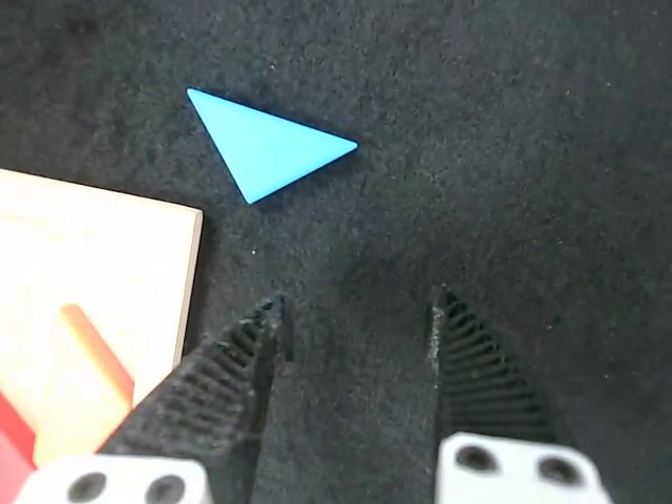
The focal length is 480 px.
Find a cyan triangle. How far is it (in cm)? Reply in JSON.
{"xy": [268, 147], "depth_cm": 12.9}
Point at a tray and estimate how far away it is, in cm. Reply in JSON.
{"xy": [105, 252], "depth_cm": 13.9}
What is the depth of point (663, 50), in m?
0.137
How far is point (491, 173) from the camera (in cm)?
14.1
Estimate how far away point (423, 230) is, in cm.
14.3
